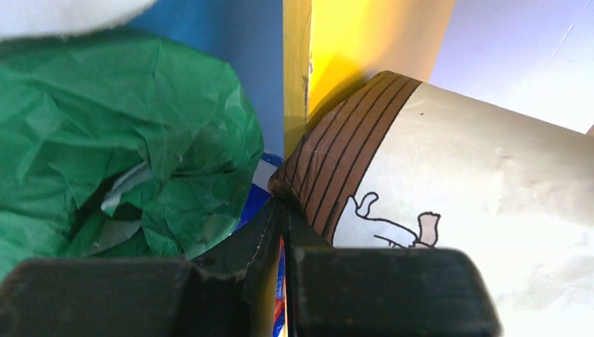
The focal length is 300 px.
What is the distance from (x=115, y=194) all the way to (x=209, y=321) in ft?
0.18

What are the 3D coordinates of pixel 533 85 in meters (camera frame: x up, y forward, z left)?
(0.106, 0.387, -0.312)

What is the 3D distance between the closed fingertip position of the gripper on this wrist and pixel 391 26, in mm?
104

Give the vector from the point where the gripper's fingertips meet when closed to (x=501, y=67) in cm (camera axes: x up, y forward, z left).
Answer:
(14.8, 24.1, -27.9)

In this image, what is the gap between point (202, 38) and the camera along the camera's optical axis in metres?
0.20

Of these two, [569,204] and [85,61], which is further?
[569,204]

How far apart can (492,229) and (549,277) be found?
0.072 ft

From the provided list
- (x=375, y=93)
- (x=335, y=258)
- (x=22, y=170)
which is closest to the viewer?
(x=335, y=258)

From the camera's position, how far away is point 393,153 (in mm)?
121

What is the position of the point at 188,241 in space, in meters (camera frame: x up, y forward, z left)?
(-0.028, 0.114, 0.040)

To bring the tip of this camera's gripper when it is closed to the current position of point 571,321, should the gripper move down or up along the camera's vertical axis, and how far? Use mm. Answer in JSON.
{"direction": "down", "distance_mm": 32}

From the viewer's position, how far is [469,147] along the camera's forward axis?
116 mm

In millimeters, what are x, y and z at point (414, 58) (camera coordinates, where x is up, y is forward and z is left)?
(74, 205, -83)

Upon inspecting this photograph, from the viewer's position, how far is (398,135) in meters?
0.12

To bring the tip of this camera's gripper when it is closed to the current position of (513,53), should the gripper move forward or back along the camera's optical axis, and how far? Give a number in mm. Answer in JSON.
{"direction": "forward", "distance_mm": 224}

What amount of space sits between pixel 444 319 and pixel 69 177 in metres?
0.08

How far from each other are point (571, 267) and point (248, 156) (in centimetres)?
11.9

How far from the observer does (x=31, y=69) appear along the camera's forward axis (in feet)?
0.20

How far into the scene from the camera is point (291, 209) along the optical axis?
124 millimetres

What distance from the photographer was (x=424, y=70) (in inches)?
9.42

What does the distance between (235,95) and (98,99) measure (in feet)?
0.15

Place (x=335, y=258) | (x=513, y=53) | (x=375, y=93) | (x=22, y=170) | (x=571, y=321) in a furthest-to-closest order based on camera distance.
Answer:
1. (x=513, y=53)
2. (x=375, y=93)
3. (x=571, y=321)
4. (x=22, y=170)
5. (x=335, y=258)

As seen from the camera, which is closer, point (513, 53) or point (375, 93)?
point (375, 93)

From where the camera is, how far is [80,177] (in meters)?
0.07

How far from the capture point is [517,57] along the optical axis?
37.4 cm

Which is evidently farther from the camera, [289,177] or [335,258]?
[289,177]

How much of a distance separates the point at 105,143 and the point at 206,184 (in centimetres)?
4.1
